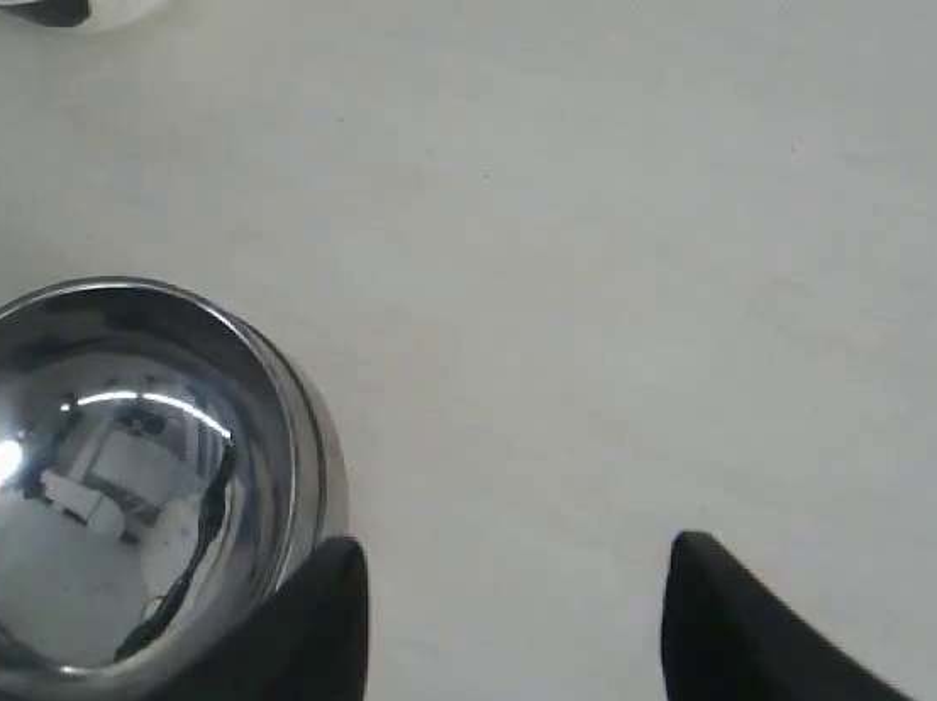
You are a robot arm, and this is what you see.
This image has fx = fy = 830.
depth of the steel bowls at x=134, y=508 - 270 millimetres
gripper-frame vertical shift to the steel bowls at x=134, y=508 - 64 millimetres down
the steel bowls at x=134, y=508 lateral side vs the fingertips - left
